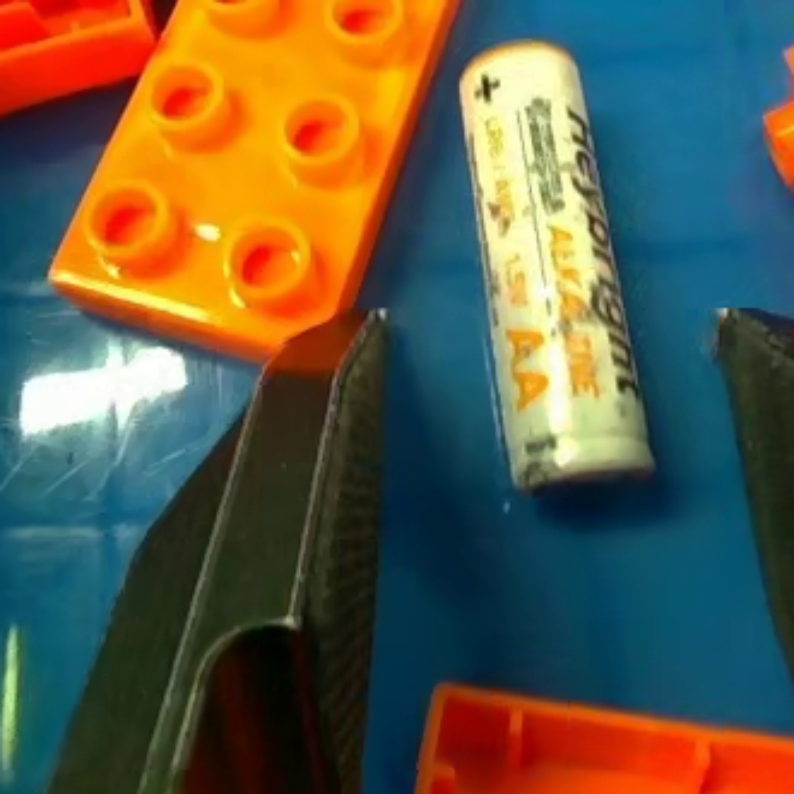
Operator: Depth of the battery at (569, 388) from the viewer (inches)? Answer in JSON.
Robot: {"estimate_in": 3.8}
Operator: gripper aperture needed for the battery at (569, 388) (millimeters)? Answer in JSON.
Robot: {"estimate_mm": 14}
